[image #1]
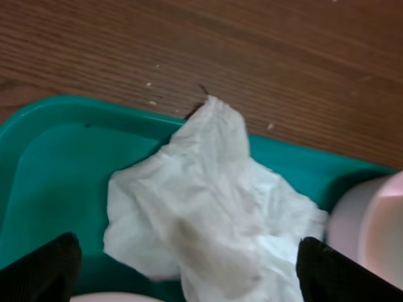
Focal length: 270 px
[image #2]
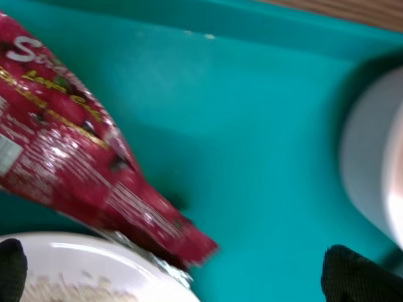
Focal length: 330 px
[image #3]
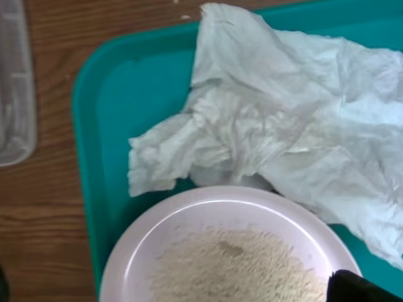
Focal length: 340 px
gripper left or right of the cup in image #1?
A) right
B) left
B
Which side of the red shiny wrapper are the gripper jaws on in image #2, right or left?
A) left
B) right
B
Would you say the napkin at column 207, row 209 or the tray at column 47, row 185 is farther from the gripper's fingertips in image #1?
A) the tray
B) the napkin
A
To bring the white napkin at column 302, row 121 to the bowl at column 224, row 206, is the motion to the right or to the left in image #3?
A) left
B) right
A
